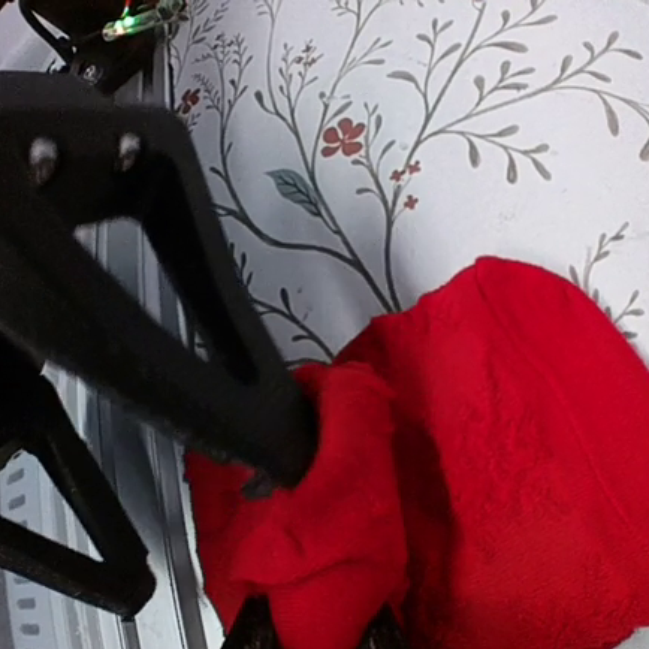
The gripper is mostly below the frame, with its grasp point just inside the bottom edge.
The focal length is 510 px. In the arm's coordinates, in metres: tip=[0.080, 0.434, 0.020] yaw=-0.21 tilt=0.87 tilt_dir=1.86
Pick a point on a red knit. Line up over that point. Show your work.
Red knit: at (522, 516)
Going straight down, the gripper lands at: (317, 616)
Gap right in the image ≈ 0.040 m
Gap up in the image ≈ 0.018 m
Image right, in the arm's axes = (cos(yaw), sin(yaw)) = (cos(-0.21), sin(-0.21)) = (0.978, -0.208)
Image up, in the arm's axes = (-sin(yaw), cos(yaw)) = (0.208, 0.978)
Move = gap right × image right + gap up × image up = 0.040 × (0.978, -0.208) + 0.018 × (0.208, 0.978) = (0.043, 0.009) m
Goal = tip + move = (0.080, 0.434) + (0.043, 0.009) = (0.123, 0.443) m
Length of the move = √(0.043² + 0.009²) = 0.044 m
Lined up to begin with (within 0.02 m)? 0.044 ≥ 0.02, so no
